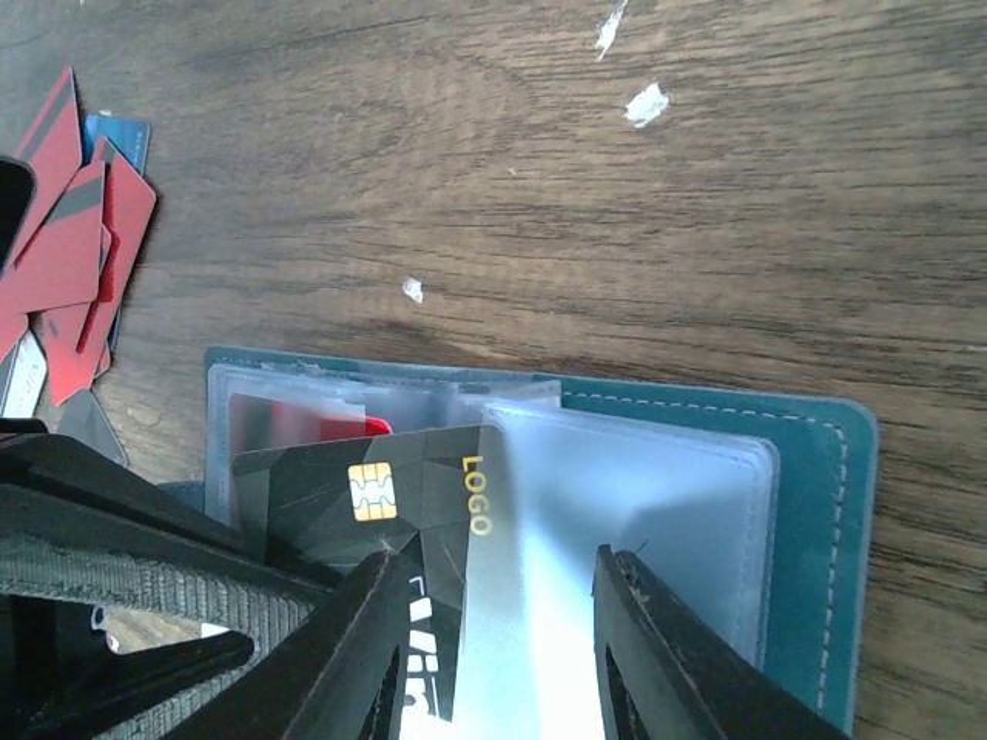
To reach the red card at column 50, row 147 starting at the dark card at column 350, row 500, which would be the wrong way to move in the image, left or right?
right
Copying the photo's arrangement of the red card at column 50, row 147 and the dark card at column 350, row 500 onto a shelf, which side would the dark card at column 350, row 500 occupy, left or right?
right
If the photo were a map with north at the top, would the dark card at column 350, row 500 be north of the red card at column 50, row 147?
no
